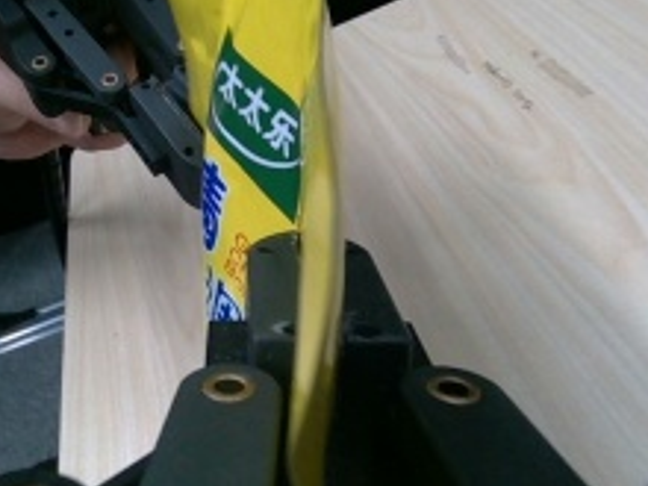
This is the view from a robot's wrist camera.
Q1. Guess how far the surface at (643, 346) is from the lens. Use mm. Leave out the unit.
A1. 239

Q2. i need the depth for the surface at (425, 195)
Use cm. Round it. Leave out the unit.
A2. 32

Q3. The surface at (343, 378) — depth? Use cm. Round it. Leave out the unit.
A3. 8

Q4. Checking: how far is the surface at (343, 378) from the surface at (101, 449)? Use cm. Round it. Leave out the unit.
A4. 22

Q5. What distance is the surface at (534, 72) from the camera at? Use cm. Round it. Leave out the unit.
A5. 36

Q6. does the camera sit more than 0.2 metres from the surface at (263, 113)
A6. no

